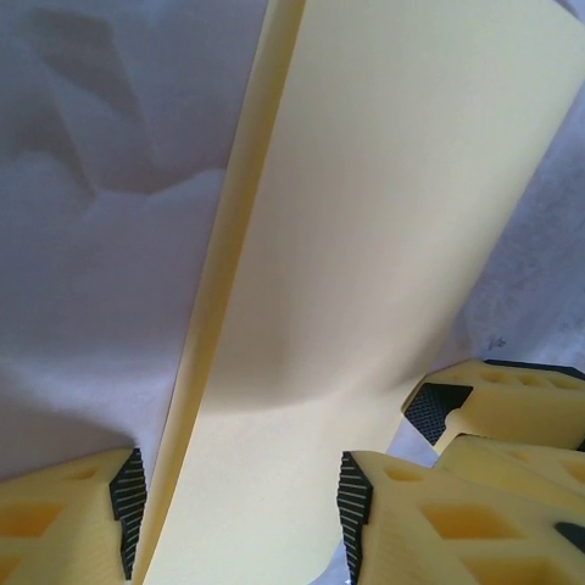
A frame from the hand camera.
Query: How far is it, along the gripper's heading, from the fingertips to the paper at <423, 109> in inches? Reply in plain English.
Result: About 1.1 inches.
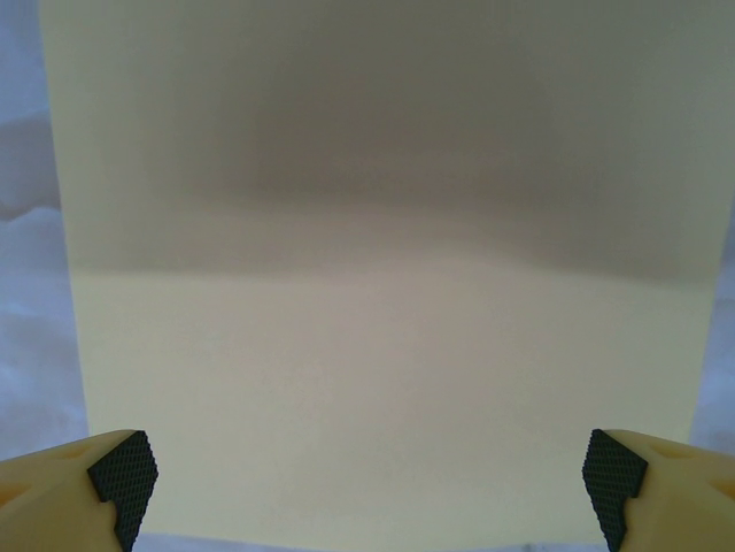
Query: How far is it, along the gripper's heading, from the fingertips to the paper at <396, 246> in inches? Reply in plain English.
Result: About 2.1 inches.
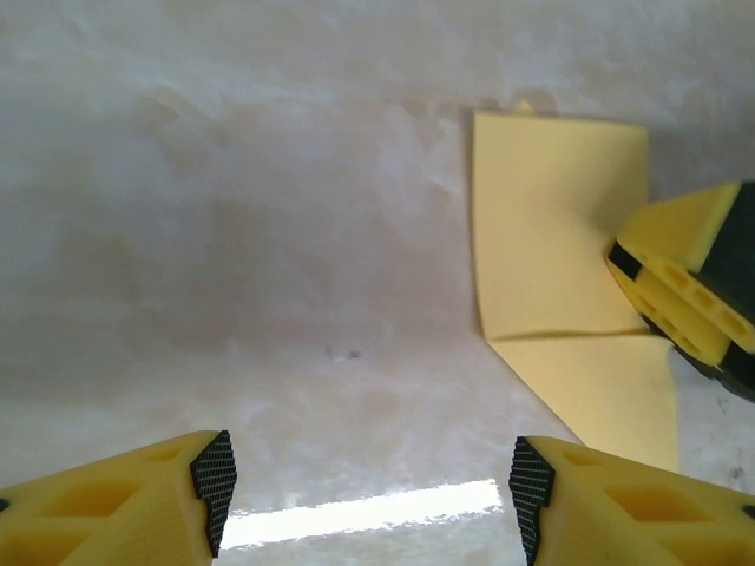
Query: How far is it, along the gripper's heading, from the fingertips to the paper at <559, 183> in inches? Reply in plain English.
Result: About 5.5 inches.
